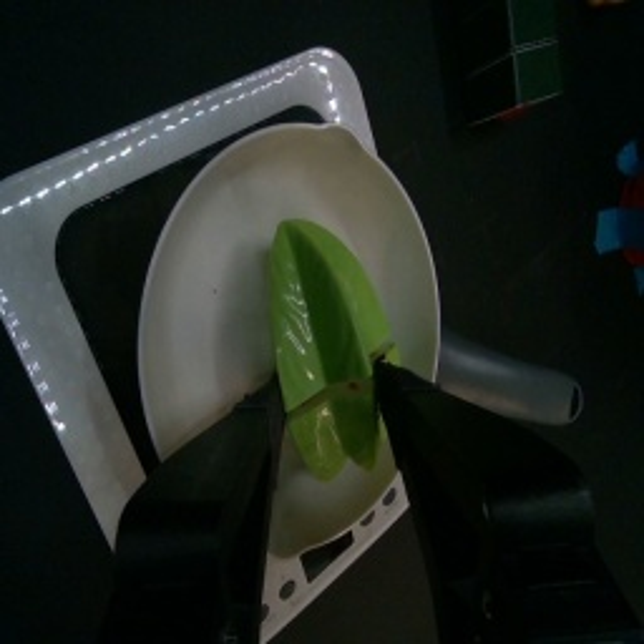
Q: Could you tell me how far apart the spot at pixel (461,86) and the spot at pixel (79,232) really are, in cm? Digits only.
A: 21.1
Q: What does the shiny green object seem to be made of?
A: Smooth, glossy plastic
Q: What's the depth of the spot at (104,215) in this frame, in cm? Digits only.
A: 15.1
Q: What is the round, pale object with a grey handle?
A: It is a pan.
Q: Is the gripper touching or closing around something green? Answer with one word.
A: Yes
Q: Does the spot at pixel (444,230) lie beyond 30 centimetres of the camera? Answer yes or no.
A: No
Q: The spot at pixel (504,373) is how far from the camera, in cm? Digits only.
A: 19.6
